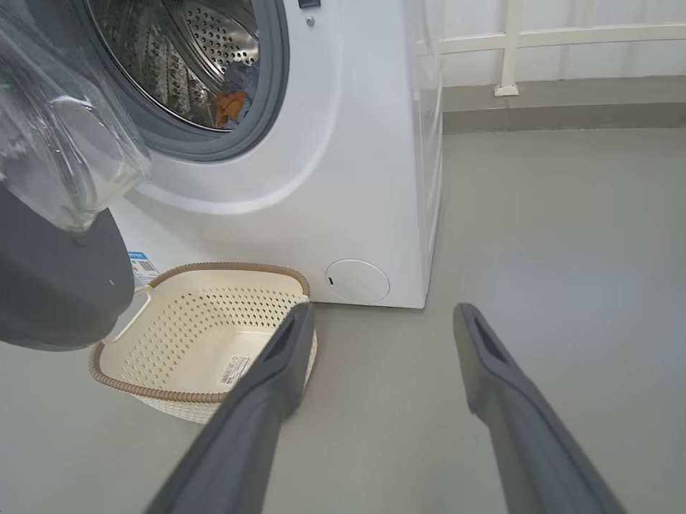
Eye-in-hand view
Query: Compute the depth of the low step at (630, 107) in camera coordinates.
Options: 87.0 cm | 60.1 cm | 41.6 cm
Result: 87.0 cm
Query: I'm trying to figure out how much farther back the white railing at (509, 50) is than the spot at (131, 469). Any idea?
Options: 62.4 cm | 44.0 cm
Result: 44.0 cm
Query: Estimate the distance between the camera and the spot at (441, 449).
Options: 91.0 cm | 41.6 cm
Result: 41.6 cm
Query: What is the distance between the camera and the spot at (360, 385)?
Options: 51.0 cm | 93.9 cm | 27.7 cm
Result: 51.0 cm
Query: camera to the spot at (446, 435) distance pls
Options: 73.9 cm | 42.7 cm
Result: 42.7 cm
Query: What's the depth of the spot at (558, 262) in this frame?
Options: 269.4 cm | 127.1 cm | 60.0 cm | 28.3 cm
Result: 60.0 cm
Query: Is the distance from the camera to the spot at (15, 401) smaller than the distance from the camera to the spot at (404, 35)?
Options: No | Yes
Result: No
